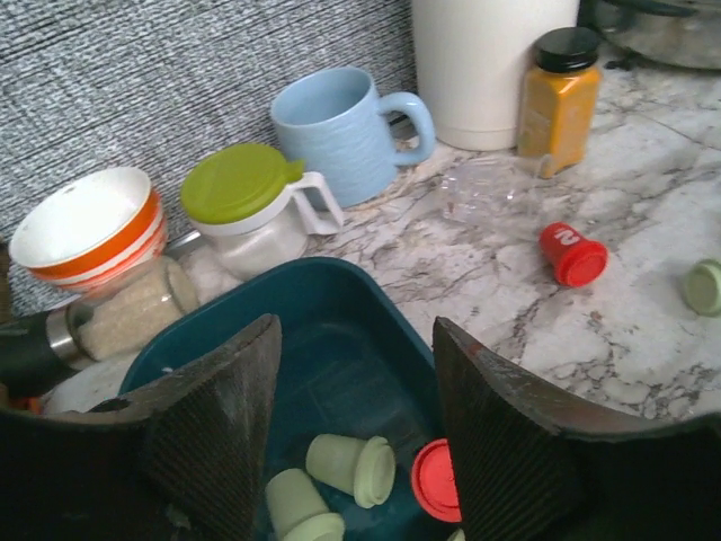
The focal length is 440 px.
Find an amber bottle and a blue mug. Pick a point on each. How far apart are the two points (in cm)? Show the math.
Amber bottle: pixel (564, 78), depth ≈ 31.8 cm
Blue mug: pixel (306, 107), depth ≈ 39.5 cm
Gap across the image ≈ 19.7 cm
Depth gap = 39.5 − 31.8 = 7.7 cm
Straight-line distance = √(gap across the image² + depth gap²) = √(19.7² + 7.7²) = 21.2 cm
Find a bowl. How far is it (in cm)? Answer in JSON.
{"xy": [101, 225], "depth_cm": 38.9}
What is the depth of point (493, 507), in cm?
7.8
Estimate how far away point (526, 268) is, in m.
0.326
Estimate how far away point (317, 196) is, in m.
0.350
